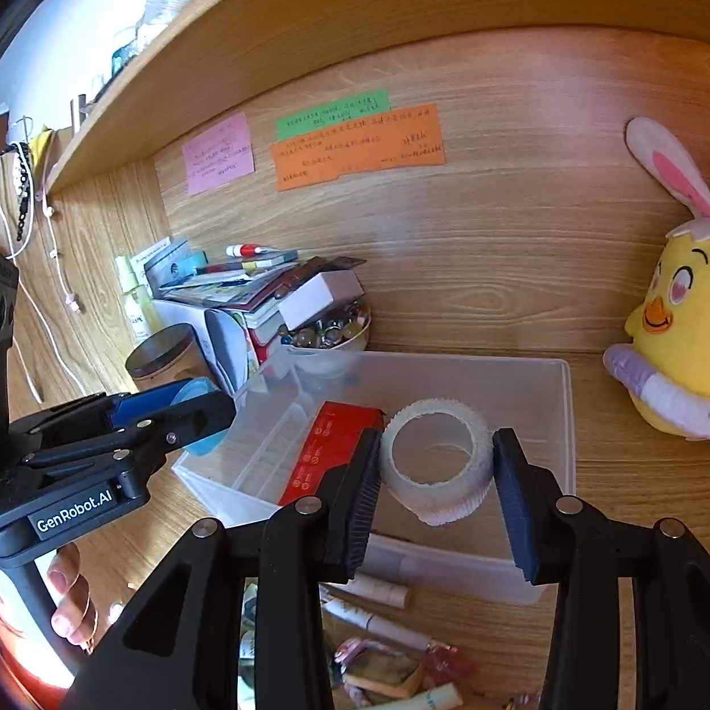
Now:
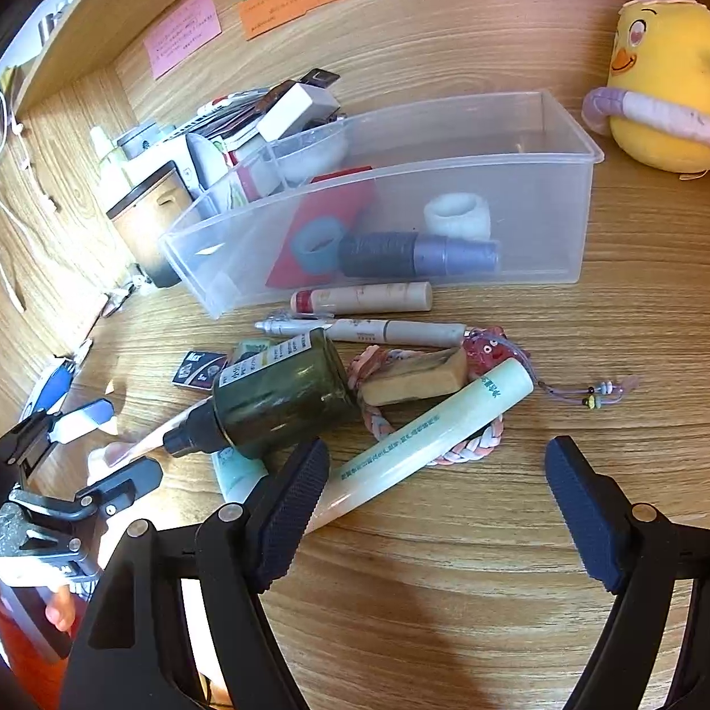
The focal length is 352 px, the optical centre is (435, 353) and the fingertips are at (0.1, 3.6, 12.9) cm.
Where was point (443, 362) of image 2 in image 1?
[403, 680]
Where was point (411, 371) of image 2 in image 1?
[379, 679]
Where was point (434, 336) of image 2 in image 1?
[405, 640]
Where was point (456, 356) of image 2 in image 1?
[413, 676]
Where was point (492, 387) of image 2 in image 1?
[433, 703]
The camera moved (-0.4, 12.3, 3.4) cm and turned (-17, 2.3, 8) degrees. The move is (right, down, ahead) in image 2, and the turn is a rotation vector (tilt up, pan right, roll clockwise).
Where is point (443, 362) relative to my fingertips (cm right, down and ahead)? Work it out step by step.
Match in image 1: (403, 680)
Lens distortion: too large to triangulate
Estimated depth ≈ 13.0 cm
Right of the camera = (x - centre x) · depth / focal length = (443 - 435) · 13.0 / 352 = 0.3 cm
Down from the camera = (y - centre y) · depth / focal length = (362 - 353) · 13.0 / 352 = 0.3 cm
From the fingertips = (right, down, depth) - fingertips = (0.3, 0.3, 13.0) - (0.1, 3.6, 12.9) = (0.2, -3.3, 0.1) cm
Between the fingers? no
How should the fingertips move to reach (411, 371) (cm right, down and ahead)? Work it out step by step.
Match in image 1: (379, 679)
Lens distortion: too large to triangulate
Estimated depth ≈ 13.3 cm
Right of the camera = (x - centre x) · depth / focal length = (411 - 435) · 13.3 / 352 = -0.9 cm
Down from the camera = (y - centre y) · depth / focal length = (371 - 353) · 13.3 / 352 = 0.7 cm
From the fingertips = (right, down, depth) - fingertips = (-0.9, 0.7, 13.3) - (0.1, 3.6, 12.9) = (-1.0, -2.9, 0.4) cm
Between the fingers? no
